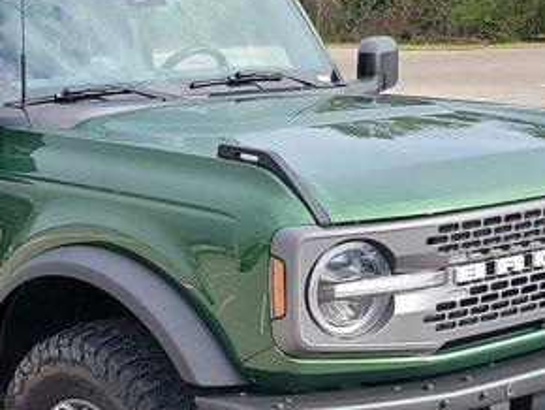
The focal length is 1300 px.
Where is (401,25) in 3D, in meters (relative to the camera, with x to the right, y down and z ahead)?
(4.48, -6.28, 46.97)

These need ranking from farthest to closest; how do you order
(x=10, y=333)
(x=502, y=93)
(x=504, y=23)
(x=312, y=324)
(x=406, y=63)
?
(x=504, y=23) > (x=406, y=63) > (x=502, y=93) > (x=10, y=333) > (x=312, y=324)

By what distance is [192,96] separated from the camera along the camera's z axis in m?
4.38

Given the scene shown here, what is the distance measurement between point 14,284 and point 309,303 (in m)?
1.03

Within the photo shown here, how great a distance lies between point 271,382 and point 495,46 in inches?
1629

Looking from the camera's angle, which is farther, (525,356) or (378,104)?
(378,104)

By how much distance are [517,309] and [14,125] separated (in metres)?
1.57

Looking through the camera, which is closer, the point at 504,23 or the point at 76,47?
the point at 76,47

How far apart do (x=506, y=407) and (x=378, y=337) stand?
1.38 feet

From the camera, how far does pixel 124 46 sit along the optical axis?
4.44 meters

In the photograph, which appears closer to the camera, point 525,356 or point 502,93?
point 525,356

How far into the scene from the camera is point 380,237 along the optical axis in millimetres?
3188

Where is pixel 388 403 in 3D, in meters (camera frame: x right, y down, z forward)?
(0.28, 0.48, 3.17)

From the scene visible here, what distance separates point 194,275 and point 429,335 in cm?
61

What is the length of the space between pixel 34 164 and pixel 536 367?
1527mm

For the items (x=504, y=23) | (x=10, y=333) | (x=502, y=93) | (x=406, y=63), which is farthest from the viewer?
(x=504, y=23)

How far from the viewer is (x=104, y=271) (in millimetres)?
3452

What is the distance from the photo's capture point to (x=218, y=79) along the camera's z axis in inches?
181

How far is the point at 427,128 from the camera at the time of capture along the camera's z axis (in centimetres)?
393

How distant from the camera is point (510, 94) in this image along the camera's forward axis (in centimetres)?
2281

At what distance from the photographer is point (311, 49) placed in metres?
5.09

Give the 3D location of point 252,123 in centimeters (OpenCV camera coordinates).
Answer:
(-6, -24, 392)

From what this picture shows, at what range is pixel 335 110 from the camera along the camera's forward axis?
4265 mm
